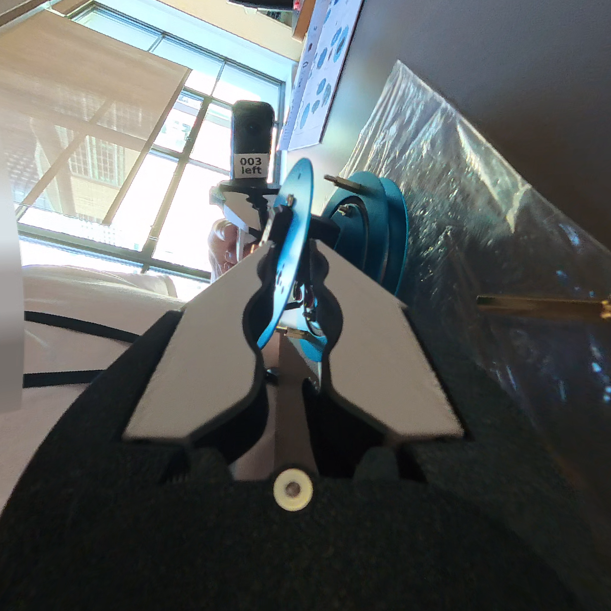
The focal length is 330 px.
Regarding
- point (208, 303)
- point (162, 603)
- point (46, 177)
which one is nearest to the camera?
point (162, 603)

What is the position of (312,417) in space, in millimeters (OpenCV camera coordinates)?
(4, 75, 236)

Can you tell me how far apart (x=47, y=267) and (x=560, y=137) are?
0.456 metres

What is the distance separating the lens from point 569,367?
0.097m

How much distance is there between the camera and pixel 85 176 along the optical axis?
2.082 meters

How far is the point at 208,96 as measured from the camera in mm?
3422

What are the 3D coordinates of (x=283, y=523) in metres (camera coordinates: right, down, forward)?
(-0.003, 0.032, 0.052)

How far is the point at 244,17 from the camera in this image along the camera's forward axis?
12.241 ft

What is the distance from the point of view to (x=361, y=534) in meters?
0.050

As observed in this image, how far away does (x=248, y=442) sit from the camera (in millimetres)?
77

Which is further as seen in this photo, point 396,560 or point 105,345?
point 105,345

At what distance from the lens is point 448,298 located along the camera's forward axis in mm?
145

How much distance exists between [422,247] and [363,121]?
0.567 ft

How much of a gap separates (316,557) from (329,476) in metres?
0.170

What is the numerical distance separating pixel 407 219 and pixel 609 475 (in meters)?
0.116

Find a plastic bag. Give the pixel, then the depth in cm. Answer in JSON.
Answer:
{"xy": [501, 245], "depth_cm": 12.5}

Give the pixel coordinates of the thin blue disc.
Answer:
(293,224)

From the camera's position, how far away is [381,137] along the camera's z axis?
236mm

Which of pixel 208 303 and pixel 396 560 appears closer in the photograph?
pixel 396 560
